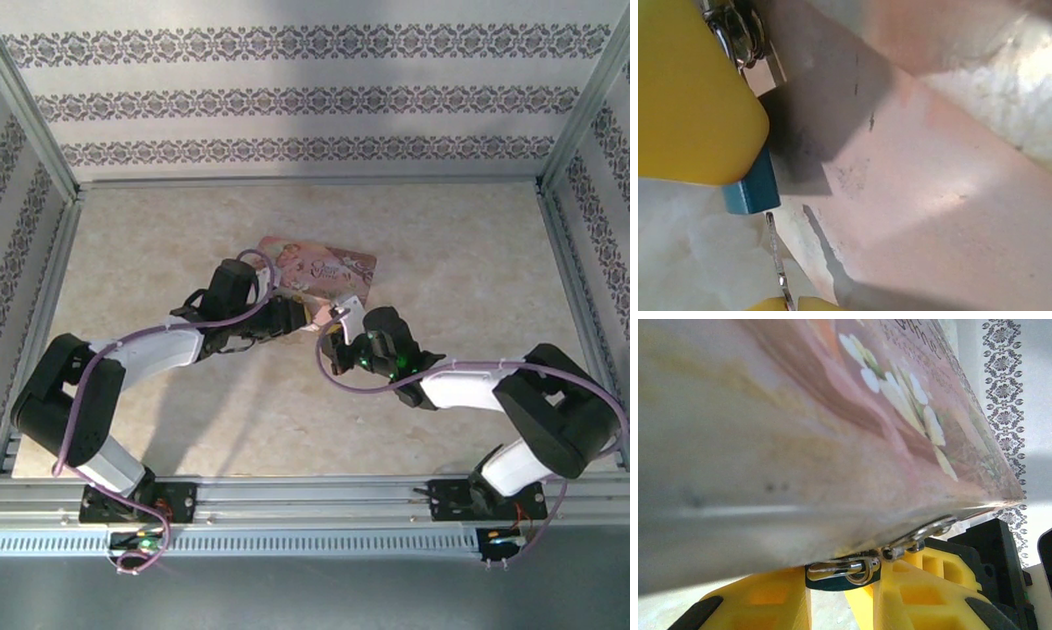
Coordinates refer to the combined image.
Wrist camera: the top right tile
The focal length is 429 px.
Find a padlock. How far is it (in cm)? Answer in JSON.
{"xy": [752, 190], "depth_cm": 8.7}
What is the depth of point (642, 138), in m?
0.064
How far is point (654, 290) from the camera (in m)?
0.195
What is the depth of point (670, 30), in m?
0.062
